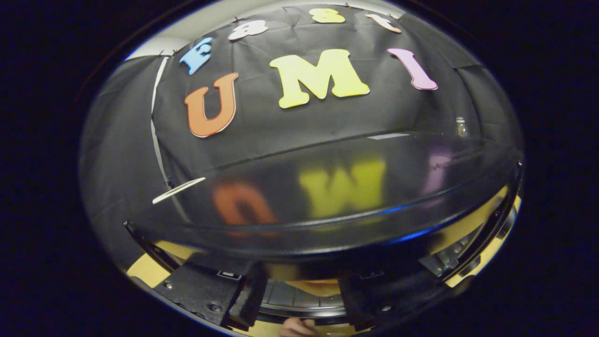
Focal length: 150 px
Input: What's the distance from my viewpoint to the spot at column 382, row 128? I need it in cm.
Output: 48.7 cm
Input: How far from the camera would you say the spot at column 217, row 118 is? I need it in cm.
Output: 55.4 cm
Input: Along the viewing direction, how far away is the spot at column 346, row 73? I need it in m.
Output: 0.462 m
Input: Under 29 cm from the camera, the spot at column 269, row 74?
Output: No
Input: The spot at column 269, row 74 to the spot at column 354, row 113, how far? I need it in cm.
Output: 39.8 cm
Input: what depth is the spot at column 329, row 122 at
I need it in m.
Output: 0.514 m
